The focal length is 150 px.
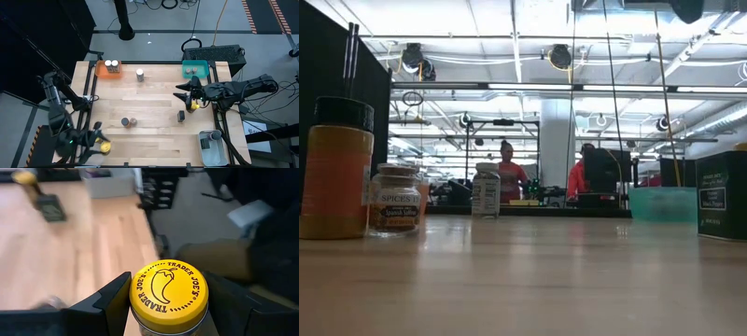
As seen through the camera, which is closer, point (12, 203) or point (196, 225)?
point (12, 203)

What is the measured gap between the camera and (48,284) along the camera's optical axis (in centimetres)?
36.9

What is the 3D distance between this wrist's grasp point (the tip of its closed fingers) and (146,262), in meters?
0.332

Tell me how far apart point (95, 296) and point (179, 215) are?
2.019 metres

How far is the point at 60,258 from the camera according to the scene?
41.4cm

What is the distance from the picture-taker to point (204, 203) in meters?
2.215

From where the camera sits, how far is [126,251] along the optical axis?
455 mm

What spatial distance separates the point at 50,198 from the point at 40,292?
0.263 meters

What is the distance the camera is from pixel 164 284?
0.087 meters

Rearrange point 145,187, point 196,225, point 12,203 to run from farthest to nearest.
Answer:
1. point 196,225
2. point 145,187
3. point 12,203

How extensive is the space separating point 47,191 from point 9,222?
0.604 feet

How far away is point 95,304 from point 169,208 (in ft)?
2.764

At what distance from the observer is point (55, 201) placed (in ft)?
1.420

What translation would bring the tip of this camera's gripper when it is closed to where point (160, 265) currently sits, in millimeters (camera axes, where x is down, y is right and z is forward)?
(-11, -4, -12)

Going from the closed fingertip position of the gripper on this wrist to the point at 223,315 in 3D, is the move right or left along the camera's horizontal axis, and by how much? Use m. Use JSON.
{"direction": "right", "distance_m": 0.026}

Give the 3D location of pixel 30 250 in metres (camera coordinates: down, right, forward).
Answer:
(-0.010, -0.335, 0.418)

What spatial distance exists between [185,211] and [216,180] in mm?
794

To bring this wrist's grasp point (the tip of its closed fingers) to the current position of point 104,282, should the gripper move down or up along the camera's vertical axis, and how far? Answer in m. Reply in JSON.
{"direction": "down", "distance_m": 0.056}

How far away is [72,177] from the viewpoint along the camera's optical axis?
621 mm

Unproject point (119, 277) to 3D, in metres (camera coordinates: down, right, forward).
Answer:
(0.015, -0.019, 0.092)

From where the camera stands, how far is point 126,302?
0.088 meters

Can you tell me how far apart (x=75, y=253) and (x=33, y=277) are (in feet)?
0.375

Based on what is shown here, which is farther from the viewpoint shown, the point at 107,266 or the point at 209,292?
the point at 107,266

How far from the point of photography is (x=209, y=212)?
2.098 meters

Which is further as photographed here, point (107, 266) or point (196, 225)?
point (196, 225)

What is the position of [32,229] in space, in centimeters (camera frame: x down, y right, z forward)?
(-7.6, -36.6, 46.2)

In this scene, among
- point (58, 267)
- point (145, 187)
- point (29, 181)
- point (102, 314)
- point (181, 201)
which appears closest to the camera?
point (102, 314)
